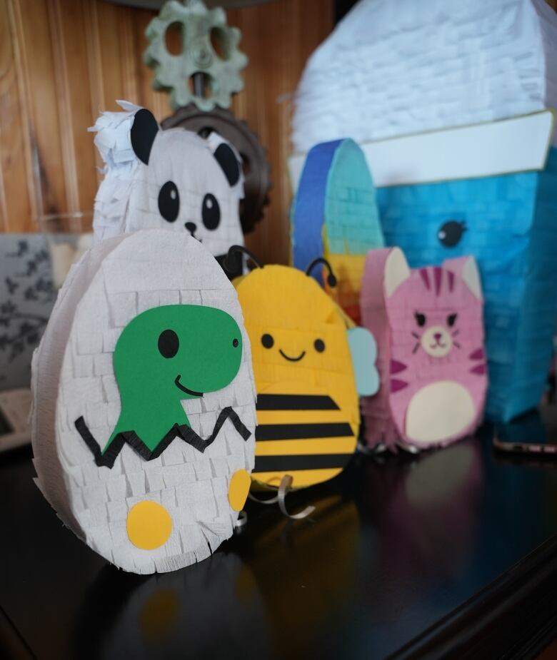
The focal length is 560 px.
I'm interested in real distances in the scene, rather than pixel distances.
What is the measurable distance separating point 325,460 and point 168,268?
0.25 metres

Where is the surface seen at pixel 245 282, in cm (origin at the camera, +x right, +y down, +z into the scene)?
(-3, -4, 51)

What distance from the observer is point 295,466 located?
1.71 feet

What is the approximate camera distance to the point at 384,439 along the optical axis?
651 mm

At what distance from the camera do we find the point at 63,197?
2.90 feet

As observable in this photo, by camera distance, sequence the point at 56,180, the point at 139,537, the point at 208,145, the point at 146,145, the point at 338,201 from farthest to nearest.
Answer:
the point at 56,180 > the point at 338,201 > the point at 208,145 > the point at 146,145 > the point at 139,537

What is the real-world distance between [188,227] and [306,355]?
0.56 ft

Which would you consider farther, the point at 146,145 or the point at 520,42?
the point at 520,42

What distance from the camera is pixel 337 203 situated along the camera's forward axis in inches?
27.2

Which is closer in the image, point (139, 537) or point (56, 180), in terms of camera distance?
point (139, 537)

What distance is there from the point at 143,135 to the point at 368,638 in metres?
0.42

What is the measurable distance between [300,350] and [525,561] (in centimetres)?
25

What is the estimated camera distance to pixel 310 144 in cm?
90

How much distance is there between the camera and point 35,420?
1.22ft

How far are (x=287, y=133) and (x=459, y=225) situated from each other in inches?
18.7

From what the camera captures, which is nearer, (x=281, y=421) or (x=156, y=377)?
(x=156, y=377)

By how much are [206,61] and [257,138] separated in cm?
12

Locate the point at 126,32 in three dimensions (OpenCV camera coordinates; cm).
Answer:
(-25, -48, 90)

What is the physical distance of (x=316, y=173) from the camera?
26.9 inches

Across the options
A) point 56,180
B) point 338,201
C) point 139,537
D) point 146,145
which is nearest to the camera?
point 139,537

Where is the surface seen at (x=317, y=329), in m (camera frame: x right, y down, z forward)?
(0.04, 0.00, 0.56)

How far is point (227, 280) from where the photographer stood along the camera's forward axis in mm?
445

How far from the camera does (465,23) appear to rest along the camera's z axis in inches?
29.2
